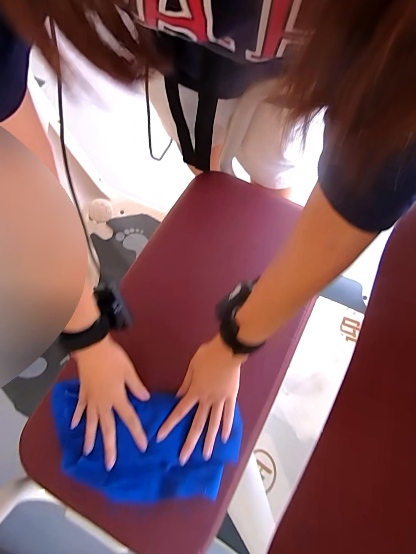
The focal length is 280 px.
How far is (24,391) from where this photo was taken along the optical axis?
838mm

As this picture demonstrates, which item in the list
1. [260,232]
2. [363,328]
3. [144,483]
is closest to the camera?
[363,328]

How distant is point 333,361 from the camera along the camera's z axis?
0.841 m

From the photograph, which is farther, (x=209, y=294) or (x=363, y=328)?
(x=209, y=294)

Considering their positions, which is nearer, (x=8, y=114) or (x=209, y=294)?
(x=8, y=114)

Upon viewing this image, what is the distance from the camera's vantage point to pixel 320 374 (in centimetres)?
83.4

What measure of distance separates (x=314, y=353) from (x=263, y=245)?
0.522 m

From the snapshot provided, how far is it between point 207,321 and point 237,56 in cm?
35.1

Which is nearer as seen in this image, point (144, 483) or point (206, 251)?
point (144, 483)

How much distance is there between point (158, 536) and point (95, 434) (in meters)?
0.162

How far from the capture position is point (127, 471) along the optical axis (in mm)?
405

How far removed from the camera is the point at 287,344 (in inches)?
18.58

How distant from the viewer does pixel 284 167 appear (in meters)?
0.549

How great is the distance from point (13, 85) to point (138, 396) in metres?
0.391

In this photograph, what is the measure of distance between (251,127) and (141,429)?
53.6 cm

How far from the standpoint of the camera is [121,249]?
977 millimetres

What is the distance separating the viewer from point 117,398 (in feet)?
1.316

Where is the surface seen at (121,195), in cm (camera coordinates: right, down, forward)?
(-29.8, -28.1, 98.0)

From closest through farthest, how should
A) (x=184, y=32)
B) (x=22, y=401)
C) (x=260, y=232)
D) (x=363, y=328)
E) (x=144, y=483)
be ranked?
(x=184, y=32) → (x=363, y=328) → (x=144, y=483) → (x=260, y=232) → (x=22, y=401)

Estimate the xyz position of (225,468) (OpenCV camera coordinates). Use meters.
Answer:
(0.026, 0.277, 0.410)

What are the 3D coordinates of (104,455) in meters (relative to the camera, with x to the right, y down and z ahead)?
(-0.149, 0.255, 0.406)

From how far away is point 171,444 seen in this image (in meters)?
0.413
